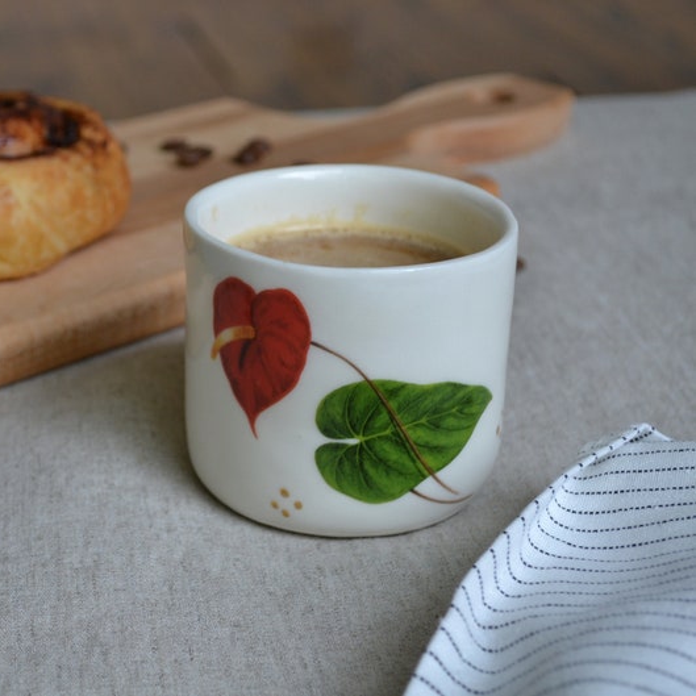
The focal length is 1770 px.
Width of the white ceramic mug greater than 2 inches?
yes
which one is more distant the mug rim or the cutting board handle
cutting board handle
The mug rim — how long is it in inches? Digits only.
3
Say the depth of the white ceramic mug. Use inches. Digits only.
16
